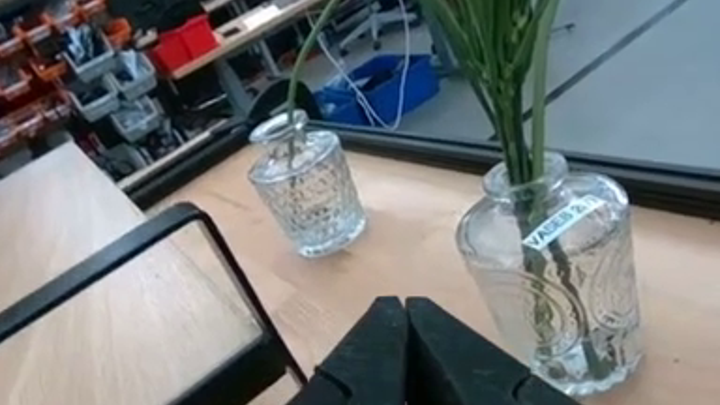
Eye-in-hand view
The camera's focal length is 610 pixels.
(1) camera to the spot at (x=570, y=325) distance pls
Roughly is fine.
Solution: 25 cm
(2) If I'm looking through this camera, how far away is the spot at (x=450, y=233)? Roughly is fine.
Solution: 42 cm
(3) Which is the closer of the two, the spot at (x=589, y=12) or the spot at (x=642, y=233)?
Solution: The spot at (x=642, y=233)
